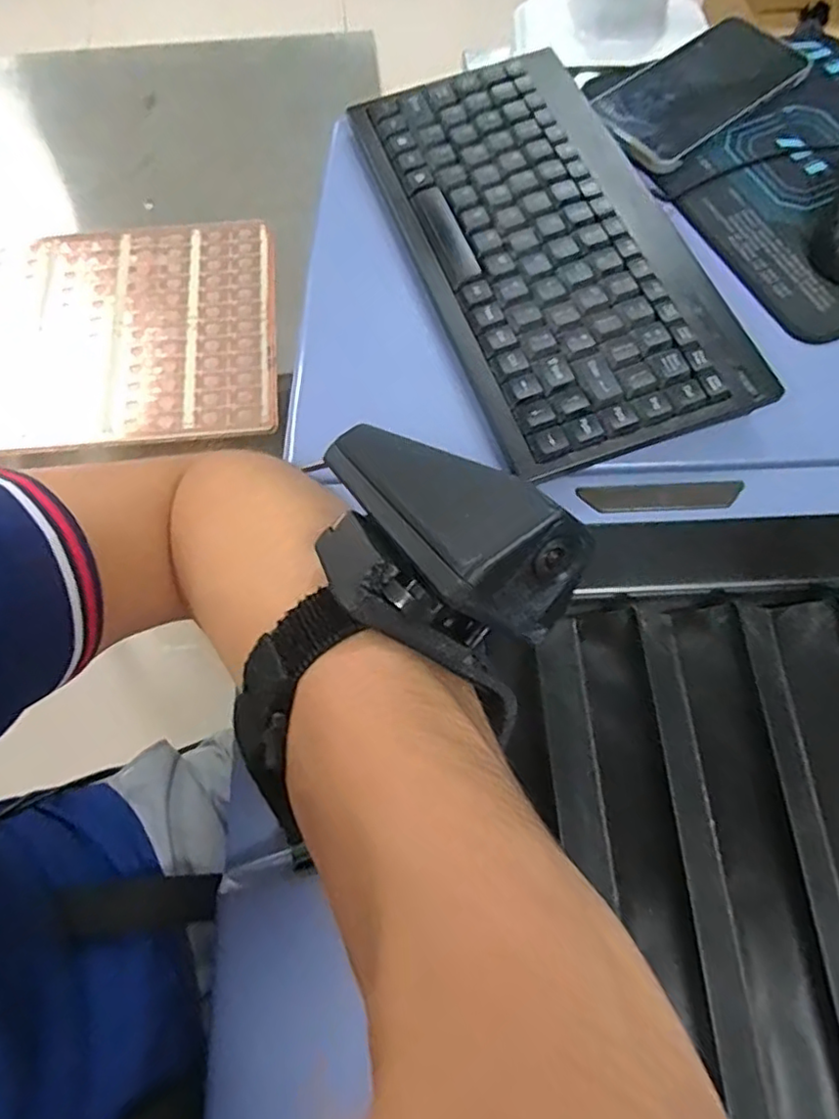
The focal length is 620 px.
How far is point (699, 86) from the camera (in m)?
0.422
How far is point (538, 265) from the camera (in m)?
0.353
